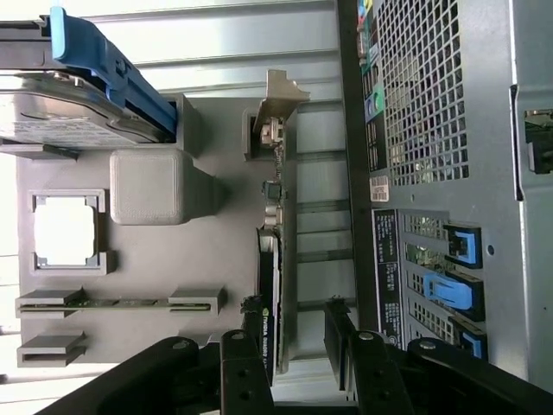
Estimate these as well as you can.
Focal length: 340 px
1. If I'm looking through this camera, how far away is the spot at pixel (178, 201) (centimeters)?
12.7 cm
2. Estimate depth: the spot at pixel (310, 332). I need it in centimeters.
27.8 cm
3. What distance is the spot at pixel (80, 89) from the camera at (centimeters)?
12.9 cm
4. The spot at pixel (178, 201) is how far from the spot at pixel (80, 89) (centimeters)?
5.8 cm
